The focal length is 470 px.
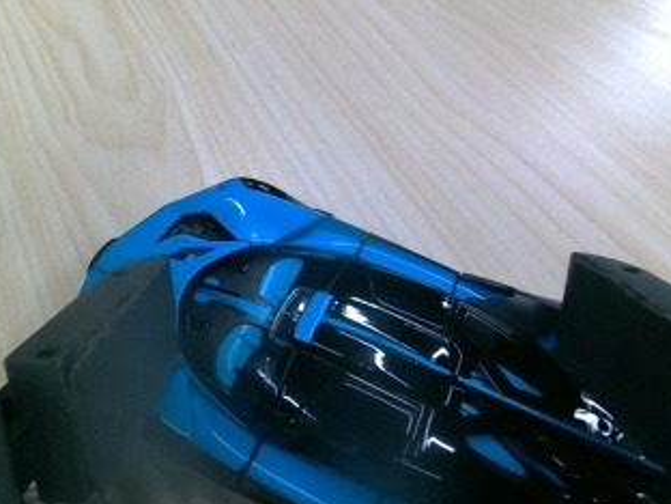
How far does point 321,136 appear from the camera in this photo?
172mm

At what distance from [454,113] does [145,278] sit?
0.472 feet

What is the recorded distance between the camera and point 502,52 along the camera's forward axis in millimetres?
208

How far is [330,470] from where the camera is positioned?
0.078 meters

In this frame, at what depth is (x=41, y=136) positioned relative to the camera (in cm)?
16.6

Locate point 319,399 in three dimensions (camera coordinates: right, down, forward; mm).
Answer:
(-3, 28, 88)

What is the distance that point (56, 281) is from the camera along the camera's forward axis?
0.133 meters

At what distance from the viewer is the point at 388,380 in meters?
0.088

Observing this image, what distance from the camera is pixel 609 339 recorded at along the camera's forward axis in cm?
7.6

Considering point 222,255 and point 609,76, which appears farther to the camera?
point 609,76

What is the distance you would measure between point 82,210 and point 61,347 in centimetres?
10.5

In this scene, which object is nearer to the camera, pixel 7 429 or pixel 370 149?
pixel 7 429

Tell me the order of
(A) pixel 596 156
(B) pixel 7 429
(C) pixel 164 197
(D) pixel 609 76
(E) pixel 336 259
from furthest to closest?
1. (D) pixel 609 76
2. (A) pixel 596 156
3. (C) pixel 164 197
4. (E) pixel 336 259
5. (B) pixel 7 429

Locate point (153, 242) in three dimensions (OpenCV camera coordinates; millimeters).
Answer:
(-41, -2, 106)

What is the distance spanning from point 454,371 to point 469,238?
0.075 m

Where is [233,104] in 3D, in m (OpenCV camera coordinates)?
(-0.040, -0.057, 0.181)

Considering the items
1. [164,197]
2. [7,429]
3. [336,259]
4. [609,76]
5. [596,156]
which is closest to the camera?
[7,429]

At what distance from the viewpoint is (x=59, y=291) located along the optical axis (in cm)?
13.1

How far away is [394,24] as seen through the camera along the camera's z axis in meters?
0.216

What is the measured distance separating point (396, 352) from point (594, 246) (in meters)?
0.098

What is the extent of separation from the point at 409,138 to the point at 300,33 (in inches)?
3.13

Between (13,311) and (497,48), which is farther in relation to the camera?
(497,48)

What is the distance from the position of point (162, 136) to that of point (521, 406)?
0.482 feet
